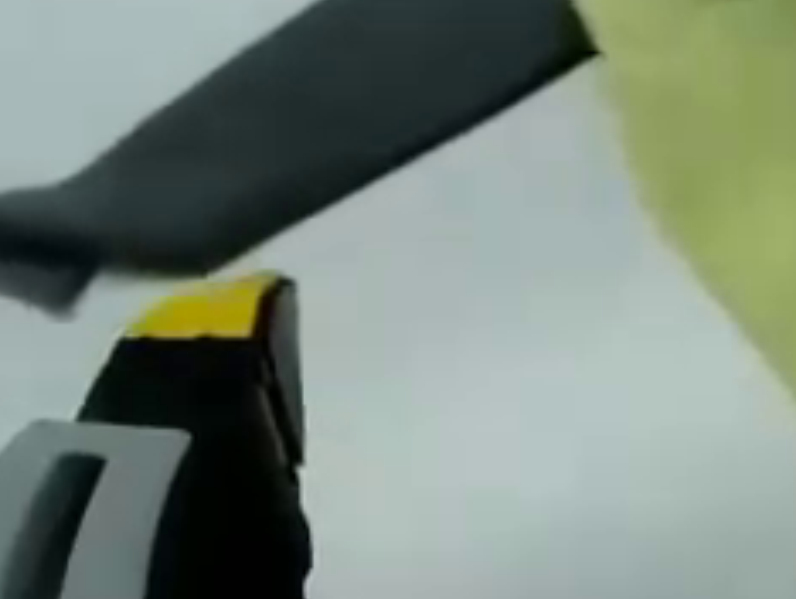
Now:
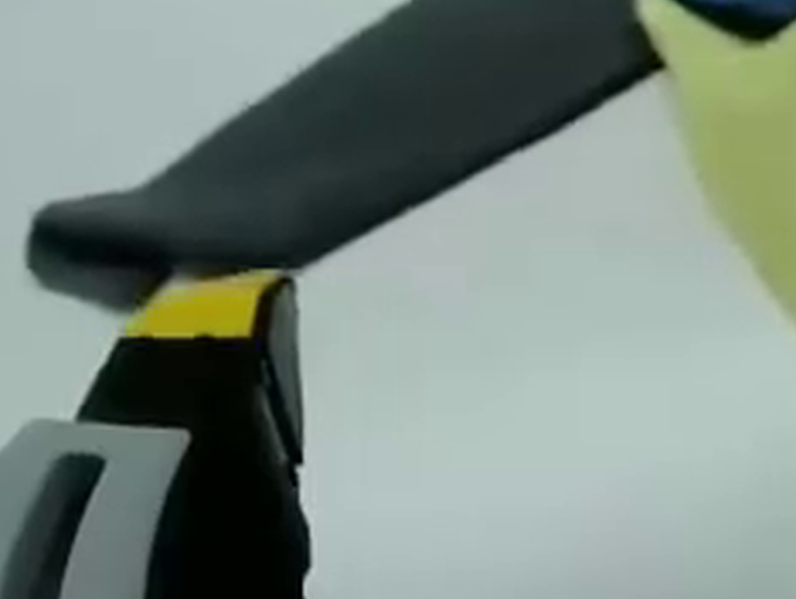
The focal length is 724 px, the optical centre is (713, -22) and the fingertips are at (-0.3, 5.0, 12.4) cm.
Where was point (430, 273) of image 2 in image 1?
[359, 268]
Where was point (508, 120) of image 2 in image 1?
[438, 109]
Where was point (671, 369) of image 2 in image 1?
[605, 370]
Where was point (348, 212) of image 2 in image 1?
[279, 204]
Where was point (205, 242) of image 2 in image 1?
[134, 236]
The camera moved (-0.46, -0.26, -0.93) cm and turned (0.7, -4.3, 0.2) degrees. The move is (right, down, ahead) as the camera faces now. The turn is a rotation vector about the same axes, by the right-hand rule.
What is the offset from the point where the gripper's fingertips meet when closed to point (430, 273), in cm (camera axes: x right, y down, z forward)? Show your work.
Same point in image 1: (359, 268)
Lens distortion: too large to triangulate
Depth by eye ≈ 21.4 cm
Right of the camera ≈ -9.5 cm
Down from the camera ≈ 9.9 cm
Offset = (right, down, depth) - fingertips = (-9.5, 9.9, 21.4) - (-0.3, 5.0, 12.4) = (-9.2, 4.9, 9.0) cm
Between the fingers? no
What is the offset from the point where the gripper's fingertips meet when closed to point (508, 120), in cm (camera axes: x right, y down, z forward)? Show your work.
Same point in image 1: (438, 109)
Lens distortion: too large to triangulate
Depth by eye ≈ 27.4 cm
Right of the camera ≈ -8.1 cm
Down from the camera ≈ 5.6 cm
Offset = (right, down, depth) - fingertips = (-8.1, 5.6, 27.4) - (-0.3, 5.0, 12.4) = (-7.8, 0.6, 15.0) cm
Between the fingers? no
